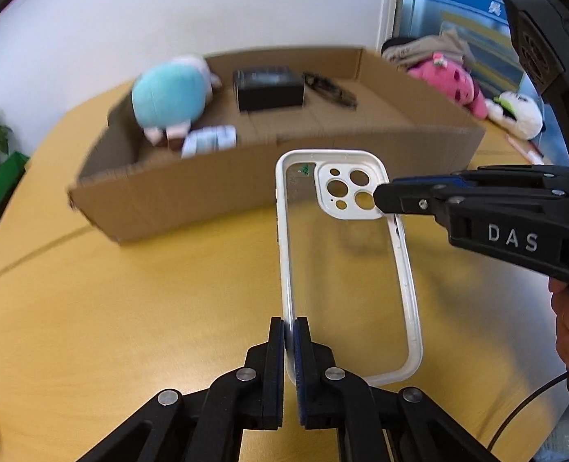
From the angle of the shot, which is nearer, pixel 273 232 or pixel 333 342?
pixel 333 342

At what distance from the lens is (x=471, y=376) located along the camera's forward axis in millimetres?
135

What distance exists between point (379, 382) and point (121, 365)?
188 mm

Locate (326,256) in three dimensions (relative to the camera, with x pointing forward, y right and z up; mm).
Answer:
(203, 35, -21)

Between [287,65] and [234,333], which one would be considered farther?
[287,65]

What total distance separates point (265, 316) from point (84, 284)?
192 mm

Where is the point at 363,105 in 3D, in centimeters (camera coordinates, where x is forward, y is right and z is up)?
(38.4, 13.5, 22.2)

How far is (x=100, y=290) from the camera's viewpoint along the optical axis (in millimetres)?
189

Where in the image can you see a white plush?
[518, 114]

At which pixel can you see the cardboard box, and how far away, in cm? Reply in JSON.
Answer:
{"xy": [248, 185], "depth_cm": 21.4}

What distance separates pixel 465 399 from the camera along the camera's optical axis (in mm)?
125

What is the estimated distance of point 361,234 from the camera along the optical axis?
212mm

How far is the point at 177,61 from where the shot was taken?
0.994 feet

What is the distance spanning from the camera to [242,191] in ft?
0.713

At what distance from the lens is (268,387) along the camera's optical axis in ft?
0.228

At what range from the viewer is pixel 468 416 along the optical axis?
116 millimetres

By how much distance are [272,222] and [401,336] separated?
0.482 feet

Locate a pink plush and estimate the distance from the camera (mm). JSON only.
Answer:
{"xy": [451, 85], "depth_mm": 433}

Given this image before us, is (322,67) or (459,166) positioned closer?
(459,166)

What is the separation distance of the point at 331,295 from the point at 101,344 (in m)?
0.201
